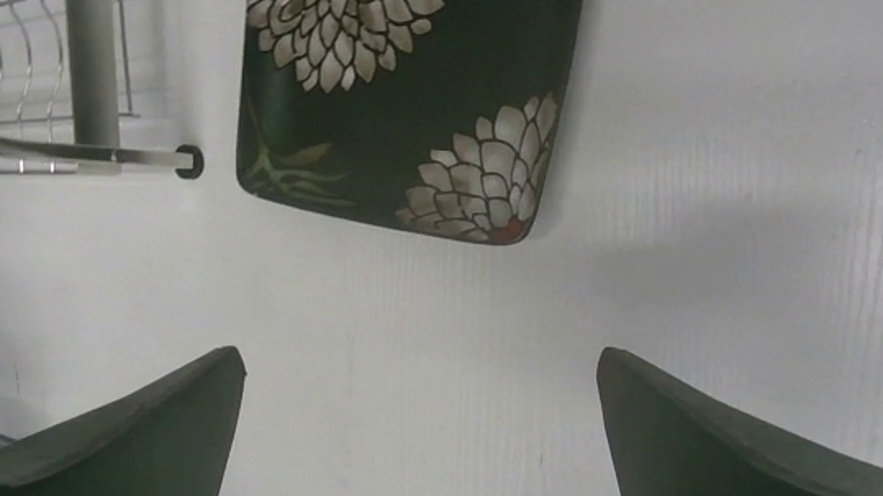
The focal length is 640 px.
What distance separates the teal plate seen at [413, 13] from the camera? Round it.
The teal plate seen at [413, 13] is at a depth of 33 cm.
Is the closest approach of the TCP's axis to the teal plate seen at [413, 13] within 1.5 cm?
No.
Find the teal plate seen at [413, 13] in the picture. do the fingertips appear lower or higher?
In the picture, the fingertips appear lower than the teal plate seen at [413, 13].
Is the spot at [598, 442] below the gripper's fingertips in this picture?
Yes.
